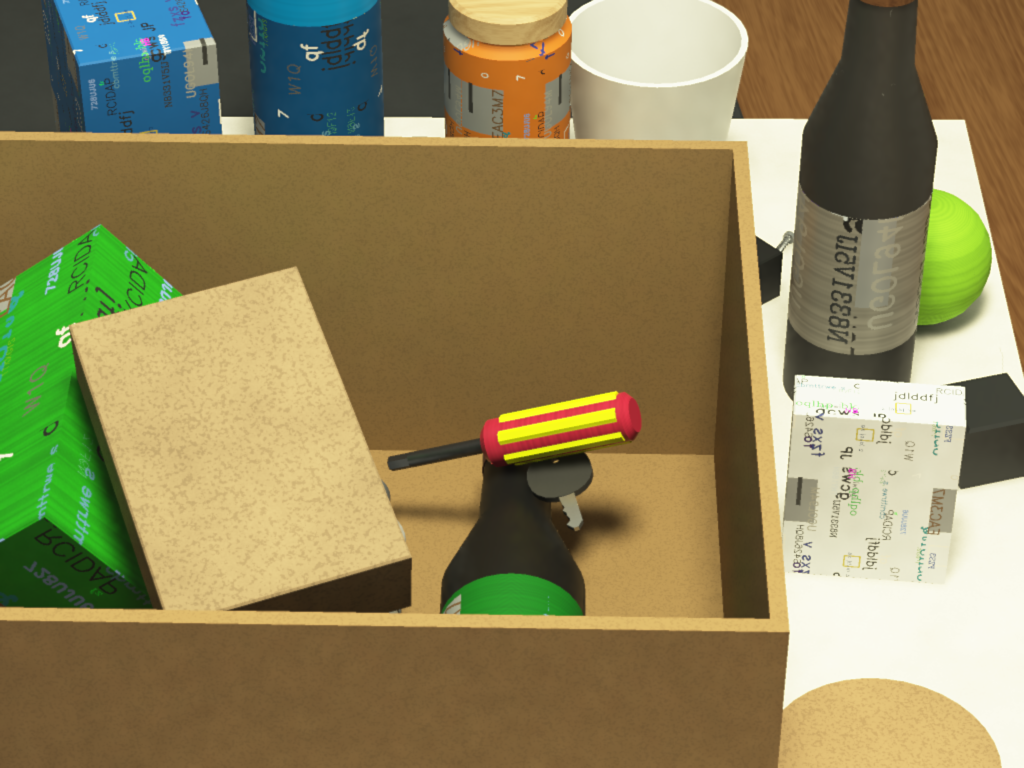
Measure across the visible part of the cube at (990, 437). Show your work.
True size ≈ 4.8 cm
Edge pixels: (981, 377), (997, 481)
Apparent size = √((997 - 981)² + (481 - 377)²) = 105 px
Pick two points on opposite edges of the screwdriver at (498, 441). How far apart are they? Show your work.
True size ≈ 11.6 cm
Edge pixels: (388, 464), (640, 413)
Apparent size = √((640 - 388)² + (464 - 413)²) = 257 px
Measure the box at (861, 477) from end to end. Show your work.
True size ≈ 7.1 cm
Edge pixels: (787, 472), (957, 485)
Apparent size = √((957 - 787)² + (485 - 472)²) = 170 px
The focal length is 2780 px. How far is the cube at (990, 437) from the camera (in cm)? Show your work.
Depth = focal length · true size / apparent size = 2780 · 4.8 / 105 = 127.1 cm
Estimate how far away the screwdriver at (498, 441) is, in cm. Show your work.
Depth = focal length · true size / apparent size = 2780 · 11.6 / 257 = 125.5 cm
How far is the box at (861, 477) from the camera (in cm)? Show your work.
Depth = focal length · true size / apparent size = 2780 · 7.1 / 170 = 116.1 cm
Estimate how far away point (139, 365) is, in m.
1.042
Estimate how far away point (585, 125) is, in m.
1.368
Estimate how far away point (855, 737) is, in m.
1.130
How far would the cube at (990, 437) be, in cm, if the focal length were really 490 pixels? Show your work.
Depth = focal length · true size / apparent size = 490 · 4.8 / 105 = 22.4 cm
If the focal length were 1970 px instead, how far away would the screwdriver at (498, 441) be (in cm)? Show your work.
Depth = focal length · true size / apparent size = 1970 · 11.6 / 257 = 88.9 cm
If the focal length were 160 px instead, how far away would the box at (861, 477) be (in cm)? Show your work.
Depth = focal length · true size / apparent size = 160 · 7.1 / 170 = 6.7 cm
